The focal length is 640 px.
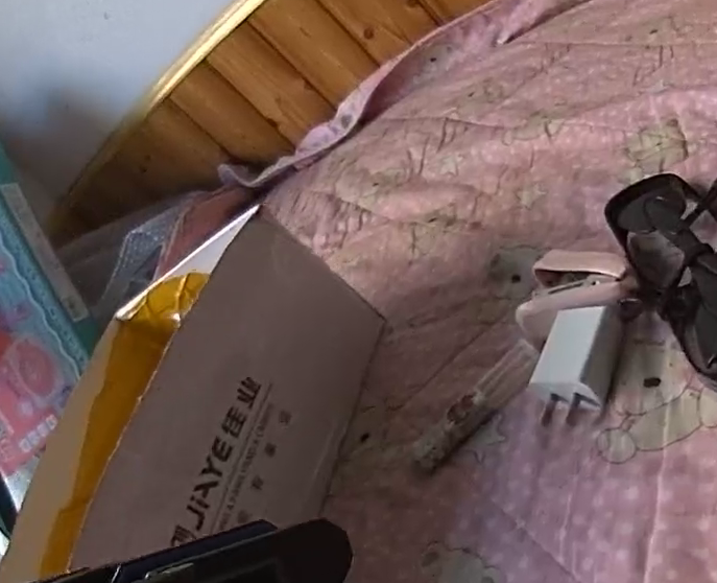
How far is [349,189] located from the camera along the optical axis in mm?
636

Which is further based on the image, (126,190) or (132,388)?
(126,190)

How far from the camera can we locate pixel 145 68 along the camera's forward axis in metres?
0.836

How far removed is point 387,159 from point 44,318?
566mm

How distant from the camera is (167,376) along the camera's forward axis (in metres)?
0.317

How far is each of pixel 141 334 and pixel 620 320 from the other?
411mm

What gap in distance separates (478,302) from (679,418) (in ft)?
0.540

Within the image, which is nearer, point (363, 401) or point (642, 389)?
point (642, 389)

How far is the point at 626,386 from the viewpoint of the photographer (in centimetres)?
25.6

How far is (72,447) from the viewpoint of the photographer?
478 mm

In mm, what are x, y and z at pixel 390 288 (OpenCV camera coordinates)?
(23, -2, 467)

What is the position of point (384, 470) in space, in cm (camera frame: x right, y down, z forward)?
(1.3, 9.6, 33.7)

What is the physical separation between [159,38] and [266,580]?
2.678 ft

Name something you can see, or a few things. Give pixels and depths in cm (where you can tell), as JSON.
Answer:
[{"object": "plug", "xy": [577, 356], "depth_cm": 26.3}, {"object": "glasses", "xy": [711, 297]}]

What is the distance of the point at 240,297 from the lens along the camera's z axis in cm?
36.2

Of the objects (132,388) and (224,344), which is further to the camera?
(132,388)

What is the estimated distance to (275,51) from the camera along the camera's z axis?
761 millimetres

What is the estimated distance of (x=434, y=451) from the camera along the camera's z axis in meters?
0.307
